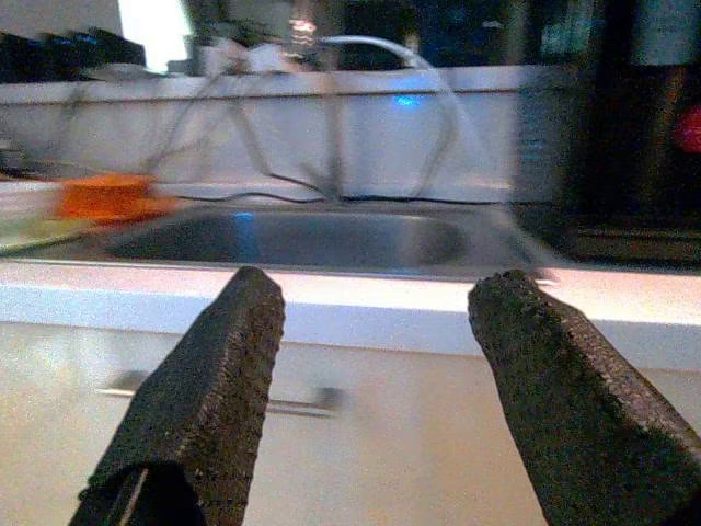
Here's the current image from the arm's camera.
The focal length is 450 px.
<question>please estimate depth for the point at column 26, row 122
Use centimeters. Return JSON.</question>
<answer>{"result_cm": 90.9}</answer>
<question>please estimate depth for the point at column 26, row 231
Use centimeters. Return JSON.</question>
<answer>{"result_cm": 50.8}</answer>
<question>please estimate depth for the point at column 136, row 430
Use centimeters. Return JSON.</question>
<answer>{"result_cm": 6.1}</answer>
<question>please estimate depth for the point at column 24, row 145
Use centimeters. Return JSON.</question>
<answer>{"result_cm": 92.6}</answer>
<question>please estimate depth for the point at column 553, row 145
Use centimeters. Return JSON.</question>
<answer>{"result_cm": 45.9}</answer>
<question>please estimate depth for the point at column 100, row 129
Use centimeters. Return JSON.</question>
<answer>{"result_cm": 88.3}</answer>
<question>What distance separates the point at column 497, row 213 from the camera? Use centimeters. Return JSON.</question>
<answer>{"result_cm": 68.8}</answer>
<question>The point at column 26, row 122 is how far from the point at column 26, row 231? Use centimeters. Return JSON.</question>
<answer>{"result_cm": 55.5}</answer>
